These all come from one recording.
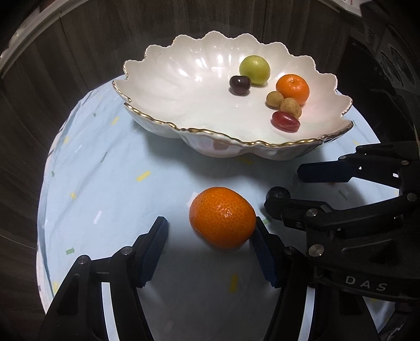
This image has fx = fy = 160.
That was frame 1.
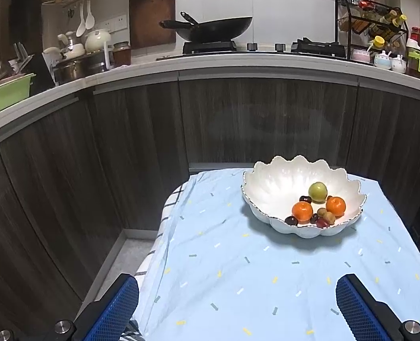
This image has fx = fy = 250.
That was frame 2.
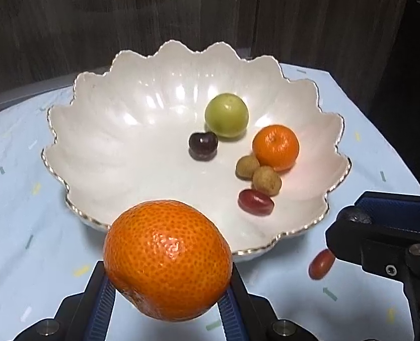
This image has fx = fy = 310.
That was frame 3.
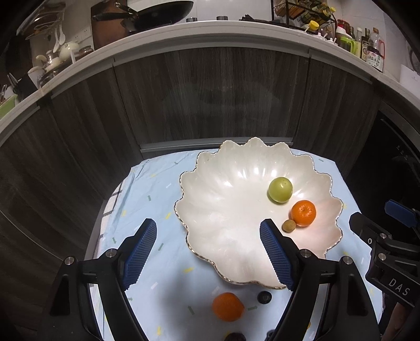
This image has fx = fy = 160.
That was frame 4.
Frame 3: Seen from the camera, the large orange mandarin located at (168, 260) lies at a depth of 8.7 centimetres.
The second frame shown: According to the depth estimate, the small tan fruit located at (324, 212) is 48.6 centimetres from the camera.
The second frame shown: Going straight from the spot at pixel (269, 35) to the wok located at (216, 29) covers 42.0 centimetres.
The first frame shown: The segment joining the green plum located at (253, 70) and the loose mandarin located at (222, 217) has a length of 20.8 centimetres.
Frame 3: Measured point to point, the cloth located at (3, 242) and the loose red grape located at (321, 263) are 29.1 centimetres apart.
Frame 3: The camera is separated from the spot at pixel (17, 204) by 26.9 centimetres.
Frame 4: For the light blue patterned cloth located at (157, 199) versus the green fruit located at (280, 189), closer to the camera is the green fruit.
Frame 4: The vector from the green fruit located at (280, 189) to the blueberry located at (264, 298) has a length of 18.6 centimetres.
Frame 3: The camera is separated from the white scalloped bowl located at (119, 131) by 33.4 centimetres.
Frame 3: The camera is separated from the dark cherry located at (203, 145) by 31.0 centimetres.
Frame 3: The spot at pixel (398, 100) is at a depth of 70.6 centimetres.
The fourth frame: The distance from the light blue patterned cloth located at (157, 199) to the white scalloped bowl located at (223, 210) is 13.5 centimetres.
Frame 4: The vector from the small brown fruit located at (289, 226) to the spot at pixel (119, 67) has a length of 57.9 centimetres.
